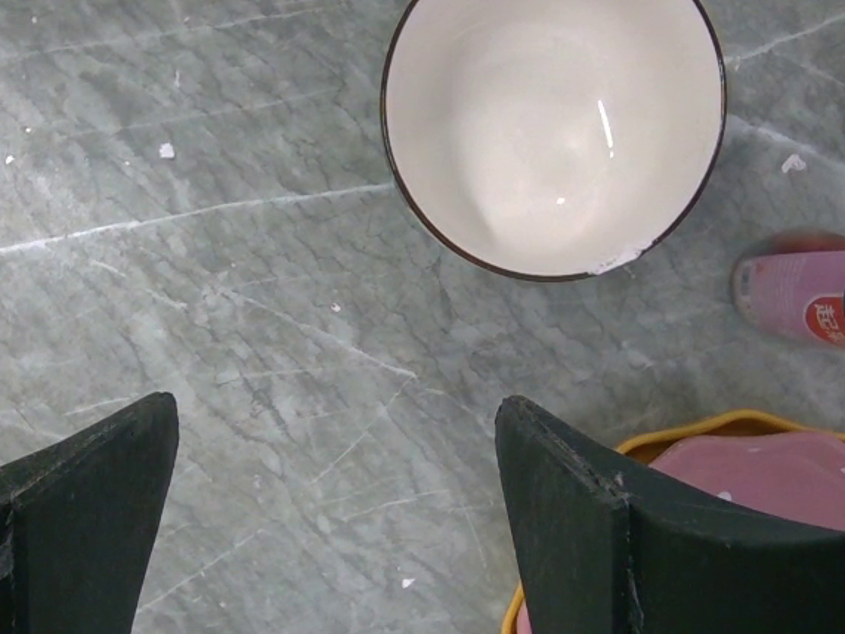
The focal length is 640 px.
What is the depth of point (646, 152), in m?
0.229
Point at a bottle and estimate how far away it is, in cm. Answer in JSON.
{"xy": [816, 291], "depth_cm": 22.4}
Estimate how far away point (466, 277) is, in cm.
28.0
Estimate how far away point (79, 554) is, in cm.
9.8
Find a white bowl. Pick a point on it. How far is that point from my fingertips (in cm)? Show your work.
Where the fingertips would meet: pixel (335, 411), depth ≈ 14.9 cm
White bowl: pixel (550, 118), depth ≈ 26.2 cm
Forward = object depth - fingertip depth = 26.2 - 14.9 = 11.3 cm
Right of the fingertips ≈ 8.4 cm
Down from the fingertips ≈ -10.6 cm
Distance = √(forward² + right² + down²) = √(11.3² + 8.4² + (-10.6)²) = 17.6 cm
